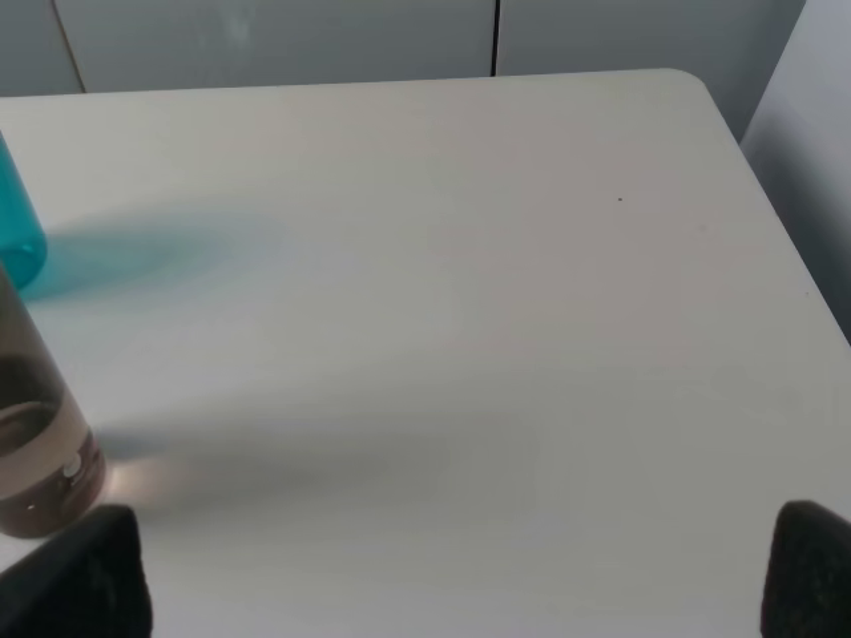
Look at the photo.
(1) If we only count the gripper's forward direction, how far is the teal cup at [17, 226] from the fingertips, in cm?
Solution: About 37.8 cm.
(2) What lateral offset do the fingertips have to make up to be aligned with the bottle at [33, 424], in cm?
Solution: Left by 16.0 cm.
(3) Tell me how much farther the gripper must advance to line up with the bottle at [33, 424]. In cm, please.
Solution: About 20.2 cm.
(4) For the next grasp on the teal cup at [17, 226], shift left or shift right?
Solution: Left.
